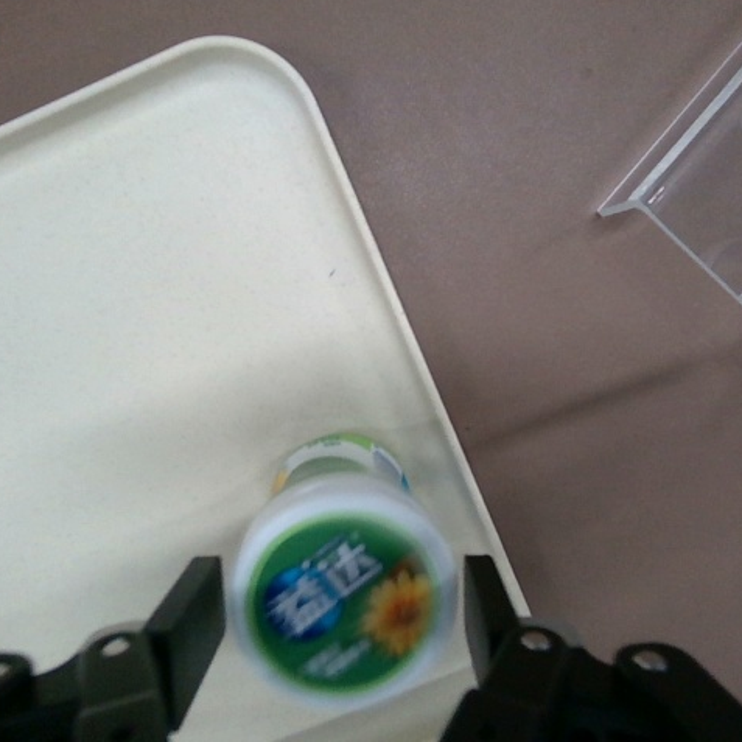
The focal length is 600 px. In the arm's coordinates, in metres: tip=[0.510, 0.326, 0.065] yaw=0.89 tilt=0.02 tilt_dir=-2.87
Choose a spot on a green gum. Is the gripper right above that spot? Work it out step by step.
Green gum: pixel (339, 607)
Where the gripper would land: (347, 575)
Offset right in the image ≈ -0.002 m
Offset up in the image ≈ -0.005 m
Image right, in the arm's axes = (cos(yaw), sin(yaw)) = (cos(0.89), sin(0.89)) = (0.629, 0.777)
Image up, in the arm's axes = (-sin(yaw), cos(yaw)) = (-0.777, 0.629)
Move = offset right × image right + offset up × image up = -0.002 × (0.629, 0.777) + (-0.005) × (-0.777, 0.629) = (0.003, -0.005) m
Goal = tip + move = (0.510, 0.326) + (0.003, -0.005) = (0.513, 0.321) m
Length of the move = √(0.003² + (-0.005)²) = 0.006 m
Lined up (within 0.02 m)? 0.006 < 0.02, so yes
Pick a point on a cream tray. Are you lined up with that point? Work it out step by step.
Cream tray: pixel (115, 353)
Where the gripper would land: (347, 575)
Offset right in the image ≈ -0.089 m
Offset up in the image ≈ 0.054 m
Image right, in the arm's axes = (cos(yaw), sin(yaw)) = (cos(0.89), sin(0.89)) = (0.629, 0.777)
Image up, in the arm's axes = (-sin(yaw), cos(yaw)) = (-0.777, 0.629)
Move = offset right × image right + offset up × image up = -0.089 × (0.629, 0.777) + 0.054 × (-0.777, 0.629) = (-0.098, -0.035) m
Goal = tip + move = (0.510, 0.326) + (-0.098, -0.035) = (0.412, 0.291) m
Length of the move = √((-0.098)² + (-0.035)²) = 0.104 m
Lined up (within 0.02 m)? 0.104 ≥ 0.02, so no
